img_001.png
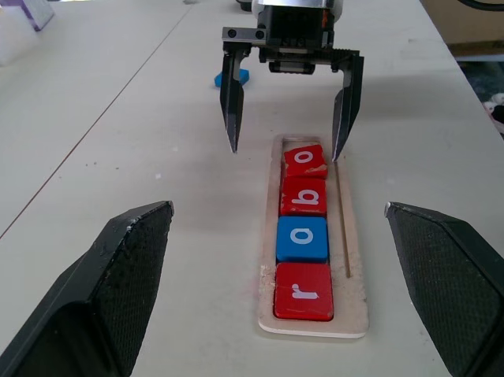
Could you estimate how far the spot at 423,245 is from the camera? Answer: 8.1 cm
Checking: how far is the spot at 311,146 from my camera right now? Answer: 24.7 cm
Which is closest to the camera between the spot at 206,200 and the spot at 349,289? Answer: the spot at 349,289
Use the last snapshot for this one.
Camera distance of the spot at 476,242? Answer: 6.8 cm
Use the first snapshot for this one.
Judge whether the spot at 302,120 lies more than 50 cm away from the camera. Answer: nope
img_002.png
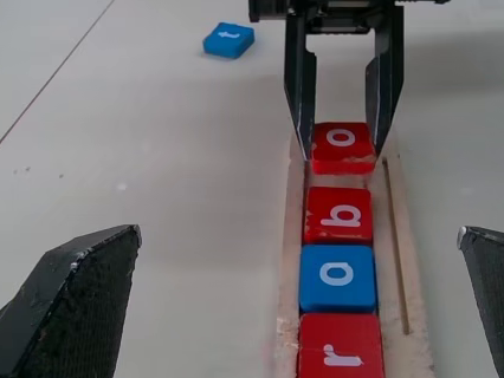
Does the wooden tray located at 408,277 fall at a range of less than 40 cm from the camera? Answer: yep
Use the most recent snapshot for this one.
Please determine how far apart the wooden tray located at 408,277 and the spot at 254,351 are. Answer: 7.4 cm
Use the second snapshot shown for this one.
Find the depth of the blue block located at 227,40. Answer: 35.2 cm
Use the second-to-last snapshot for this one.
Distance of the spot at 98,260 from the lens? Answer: 6.4 cm
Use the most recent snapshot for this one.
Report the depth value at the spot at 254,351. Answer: 18.4 cm
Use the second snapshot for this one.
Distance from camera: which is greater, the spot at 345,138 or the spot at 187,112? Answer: the spot at 187,112
